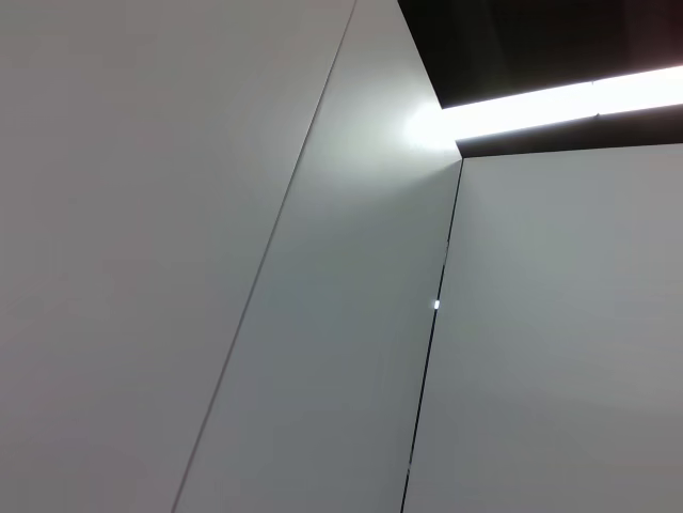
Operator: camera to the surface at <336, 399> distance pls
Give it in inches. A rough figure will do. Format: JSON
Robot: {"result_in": 27}
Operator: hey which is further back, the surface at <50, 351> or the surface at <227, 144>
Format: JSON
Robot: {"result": "surface at <227, 144>"}
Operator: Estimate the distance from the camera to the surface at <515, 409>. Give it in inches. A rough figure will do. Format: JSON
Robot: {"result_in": 33}
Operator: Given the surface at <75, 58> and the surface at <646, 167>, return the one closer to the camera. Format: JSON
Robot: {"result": "surface at <75, 58>"}
